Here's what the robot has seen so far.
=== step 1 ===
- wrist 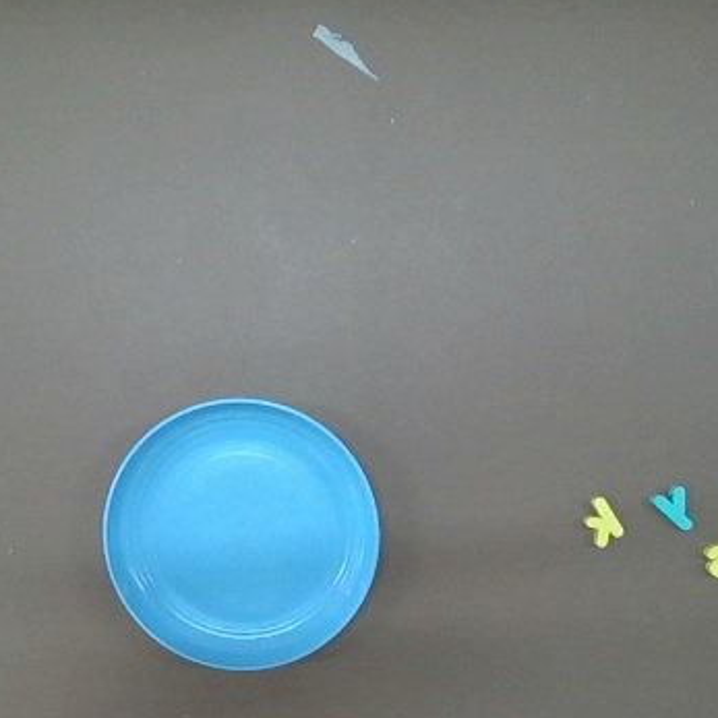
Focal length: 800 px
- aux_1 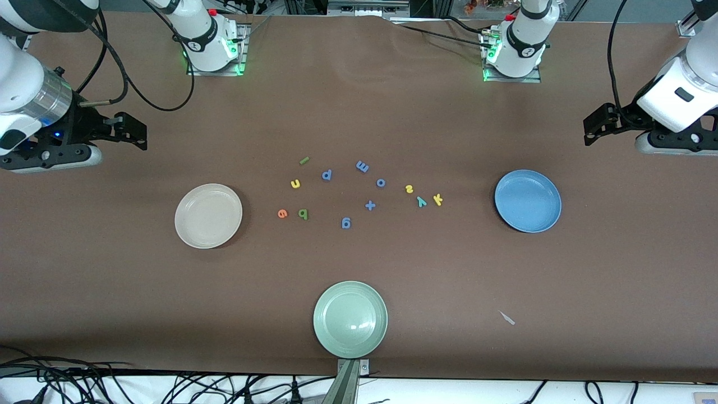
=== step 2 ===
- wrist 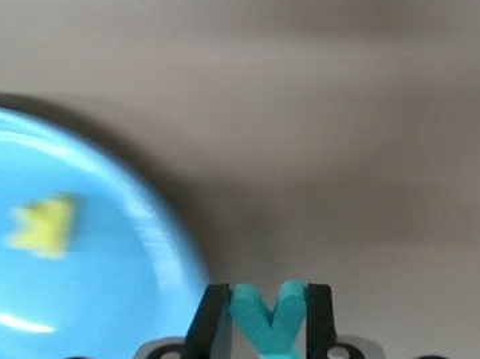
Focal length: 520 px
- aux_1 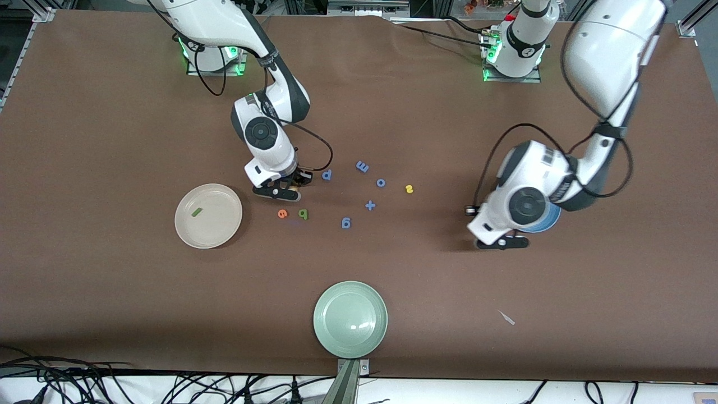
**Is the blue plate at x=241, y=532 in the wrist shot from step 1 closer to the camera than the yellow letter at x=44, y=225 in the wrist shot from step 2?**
no

